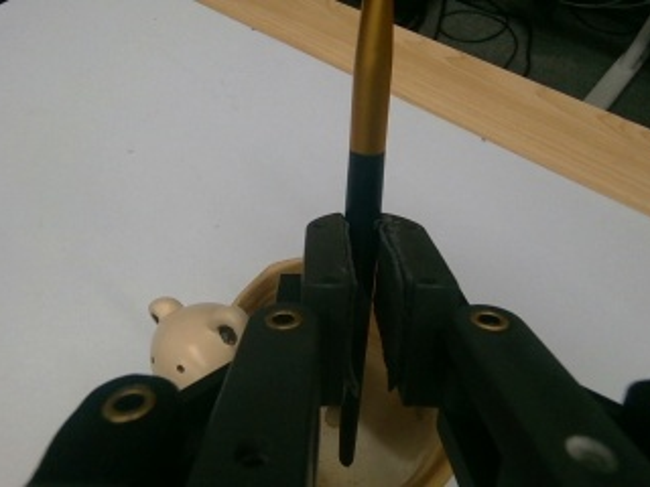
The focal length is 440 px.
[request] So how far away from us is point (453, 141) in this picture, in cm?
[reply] 27.6
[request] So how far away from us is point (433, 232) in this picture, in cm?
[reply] 24.1
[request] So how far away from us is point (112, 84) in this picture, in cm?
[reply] 31.4
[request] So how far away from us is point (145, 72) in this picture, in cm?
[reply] 32.0
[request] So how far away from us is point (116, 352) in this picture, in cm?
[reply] 20.9
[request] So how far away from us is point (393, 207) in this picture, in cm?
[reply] 25.1
